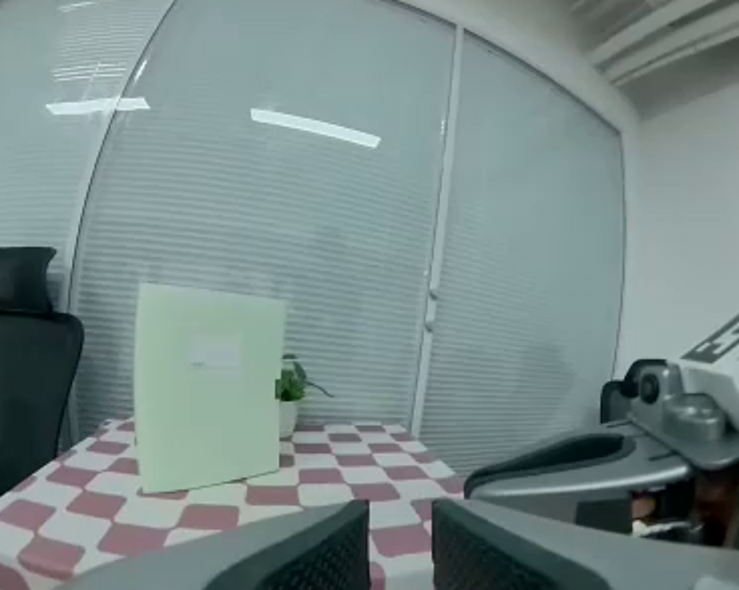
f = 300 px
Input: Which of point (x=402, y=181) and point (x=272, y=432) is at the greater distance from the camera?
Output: Point (x=402, y=181)
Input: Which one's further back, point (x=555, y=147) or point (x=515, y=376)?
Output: Point (x=555, y=147)
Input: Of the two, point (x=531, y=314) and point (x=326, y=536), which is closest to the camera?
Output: Point (x=326, y=536)
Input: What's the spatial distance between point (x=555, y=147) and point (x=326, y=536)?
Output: 1644 mm
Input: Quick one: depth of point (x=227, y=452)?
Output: 449 mm
